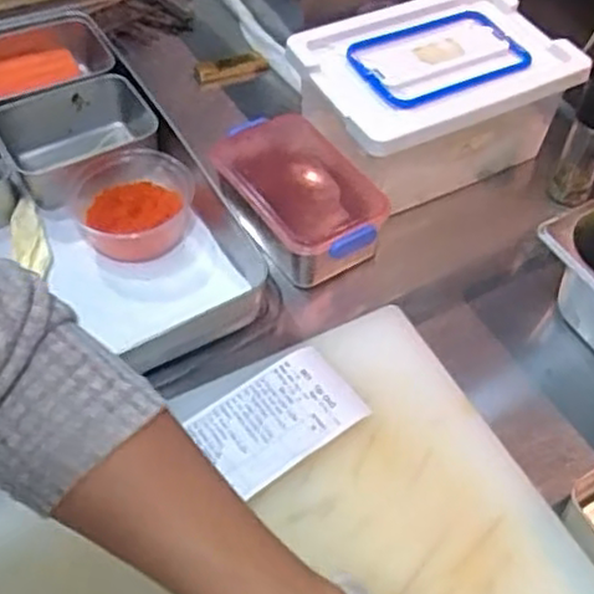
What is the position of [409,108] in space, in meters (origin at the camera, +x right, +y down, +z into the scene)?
(0.103, -0.172, 0.698)

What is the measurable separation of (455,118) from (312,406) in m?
0.290

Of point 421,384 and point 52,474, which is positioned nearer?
point 52,474

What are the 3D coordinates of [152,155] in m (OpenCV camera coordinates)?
(-0.131, -0.130, 0.718)

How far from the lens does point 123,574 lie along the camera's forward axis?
0.525 metres

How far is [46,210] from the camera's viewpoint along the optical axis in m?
0.732

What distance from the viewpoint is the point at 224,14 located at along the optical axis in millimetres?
972

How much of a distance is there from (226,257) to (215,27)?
0.420 metres

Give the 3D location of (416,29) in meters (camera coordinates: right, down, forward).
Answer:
(0.121, -0.270, 0.764)

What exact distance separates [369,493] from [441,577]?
75mm

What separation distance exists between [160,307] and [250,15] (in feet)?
1.434

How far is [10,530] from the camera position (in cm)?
54.4

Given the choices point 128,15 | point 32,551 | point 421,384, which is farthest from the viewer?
point 128,15

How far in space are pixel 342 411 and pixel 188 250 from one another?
220 millimetres

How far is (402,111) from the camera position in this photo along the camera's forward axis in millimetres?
693

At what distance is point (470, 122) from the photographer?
2.300 feet

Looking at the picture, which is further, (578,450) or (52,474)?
(578,450)

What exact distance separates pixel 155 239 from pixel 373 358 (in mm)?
214

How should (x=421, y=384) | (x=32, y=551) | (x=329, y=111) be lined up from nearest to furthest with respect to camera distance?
(x=32, y=551) < (x=421, y=384) < (x=329, y=111)

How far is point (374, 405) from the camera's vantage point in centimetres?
60.7

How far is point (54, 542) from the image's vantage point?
0.537 m

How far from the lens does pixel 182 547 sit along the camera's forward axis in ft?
1.231

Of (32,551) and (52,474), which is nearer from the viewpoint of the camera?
(52,474)
